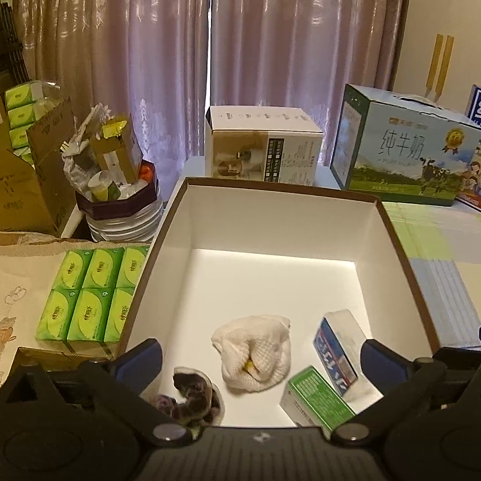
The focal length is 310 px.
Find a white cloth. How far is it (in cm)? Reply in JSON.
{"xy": [259, 339], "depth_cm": 28.2}
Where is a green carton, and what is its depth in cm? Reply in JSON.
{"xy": [105, 263], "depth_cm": 64.8}
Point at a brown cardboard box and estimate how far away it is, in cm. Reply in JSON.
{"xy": [24, 197], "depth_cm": 76.0}
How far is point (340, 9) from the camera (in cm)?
97.0
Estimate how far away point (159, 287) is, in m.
0.290
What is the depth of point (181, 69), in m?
1.188
